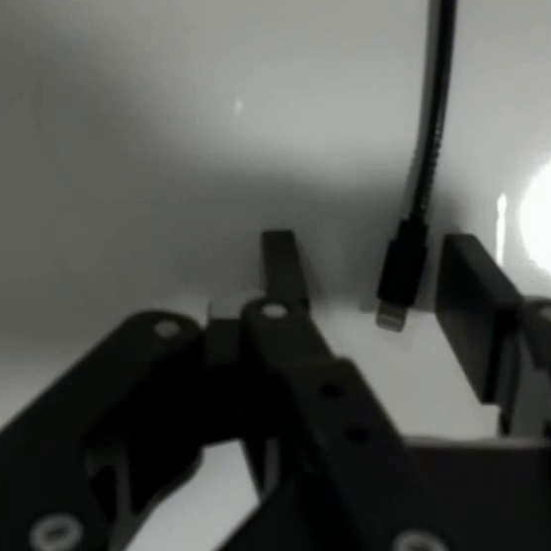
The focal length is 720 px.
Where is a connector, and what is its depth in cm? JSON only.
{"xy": [406, 253], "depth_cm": 16.8}
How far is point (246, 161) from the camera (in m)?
0.170
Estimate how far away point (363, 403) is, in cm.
9.5
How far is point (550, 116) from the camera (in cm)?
16.8
